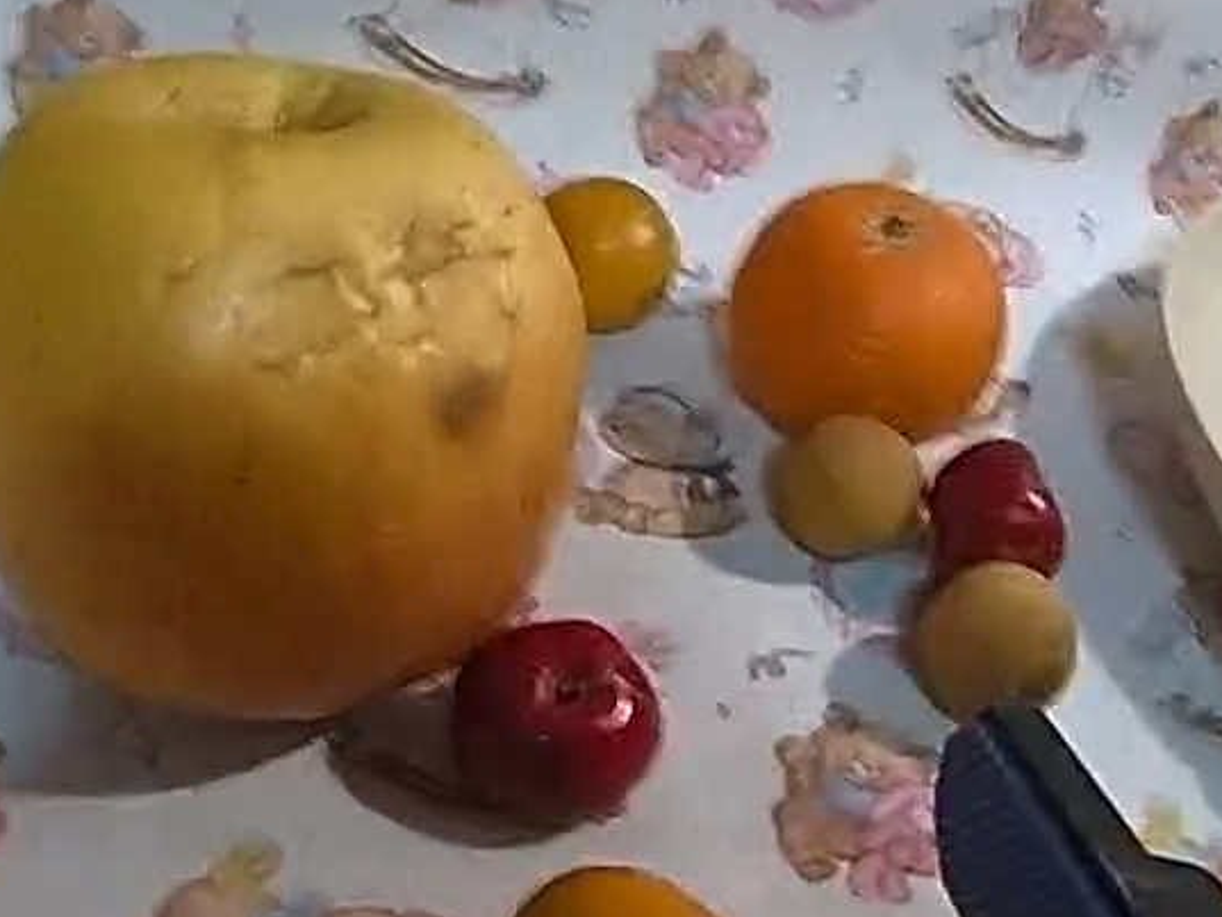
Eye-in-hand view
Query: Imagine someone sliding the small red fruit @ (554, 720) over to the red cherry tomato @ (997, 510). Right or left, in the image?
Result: Right
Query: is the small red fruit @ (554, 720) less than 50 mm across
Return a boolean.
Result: True
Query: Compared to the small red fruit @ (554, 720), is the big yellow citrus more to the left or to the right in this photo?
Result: Left
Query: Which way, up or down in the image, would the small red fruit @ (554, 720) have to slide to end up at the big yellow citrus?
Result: Up
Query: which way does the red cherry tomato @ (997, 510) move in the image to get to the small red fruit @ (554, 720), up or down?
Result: Down
